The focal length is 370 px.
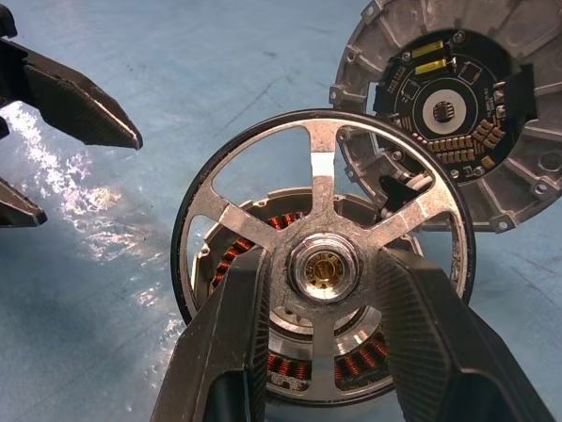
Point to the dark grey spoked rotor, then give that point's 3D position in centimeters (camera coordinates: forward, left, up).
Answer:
(323, 262), at (9.7, -1.1, -1.3)

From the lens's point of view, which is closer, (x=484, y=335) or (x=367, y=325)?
(x=484, y=335)

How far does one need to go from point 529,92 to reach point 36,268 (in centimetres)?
22.2

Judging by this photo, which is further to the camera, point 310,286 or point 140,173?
point 140,173

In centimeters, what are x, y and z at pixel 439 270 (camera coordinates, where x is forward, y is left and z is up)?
(7.8, -3.4, -1.3)

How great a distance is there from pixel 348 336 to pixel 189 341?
0.236ft

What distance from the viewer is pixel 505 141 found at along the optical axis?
0.404 feet

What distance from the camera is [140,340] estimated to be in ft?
0.526

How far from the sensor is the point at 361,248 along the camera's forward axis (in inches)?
3.81

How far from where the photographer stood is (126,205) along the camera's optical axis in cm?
21.1

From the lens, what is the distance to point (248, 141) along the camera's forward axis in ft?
0.338

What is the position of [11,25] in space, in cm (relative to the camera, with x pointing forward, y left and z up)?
(15.9, 11.5, 7.9)

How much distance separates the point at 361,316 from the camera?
0.124m

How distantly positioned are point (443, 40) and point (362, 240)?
0.078 m

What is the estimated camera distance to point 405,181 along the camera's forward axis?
0.489 ft

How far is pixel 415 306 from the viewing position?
0.071 meters

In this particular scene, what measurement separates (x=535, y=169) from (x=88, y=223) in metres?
0.206

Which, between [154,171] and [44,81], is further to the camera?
[154,171]
